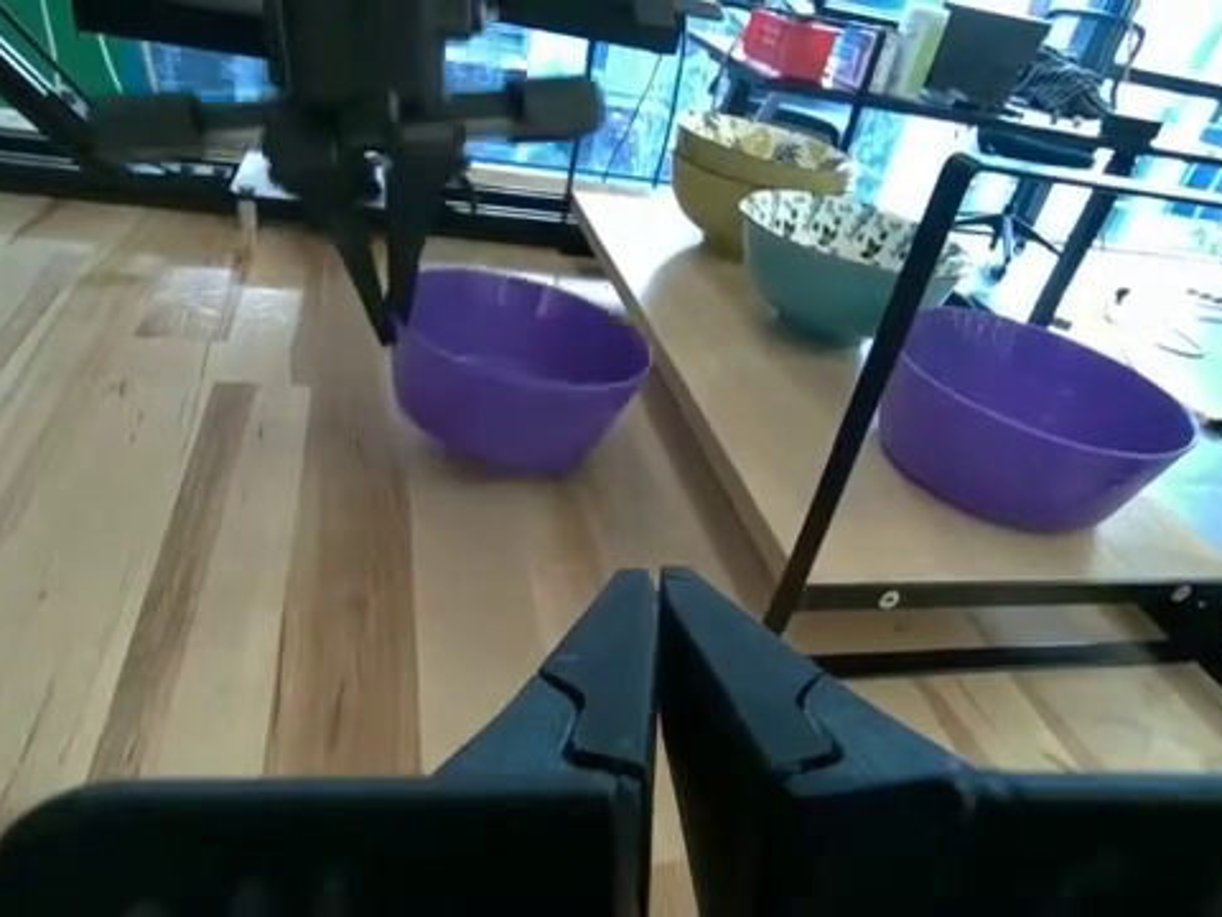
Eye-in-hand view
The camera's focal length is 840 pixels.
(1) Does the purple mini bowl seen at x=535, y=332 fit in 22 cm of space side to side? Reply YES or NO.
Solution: YES
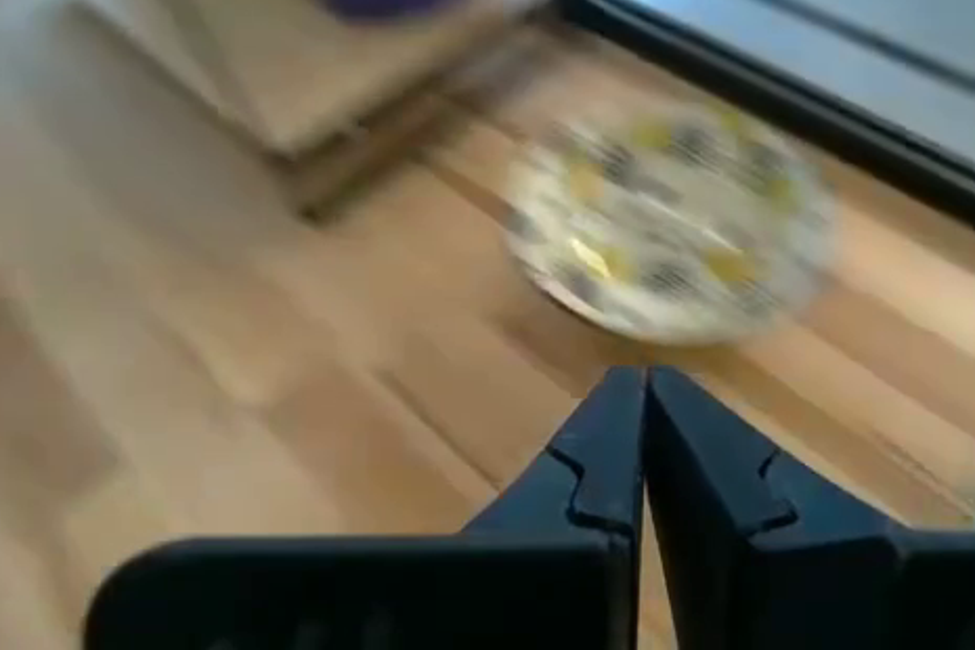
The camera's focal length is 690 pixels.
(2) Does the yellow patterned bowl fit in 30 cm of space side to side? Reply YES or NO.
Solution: YES
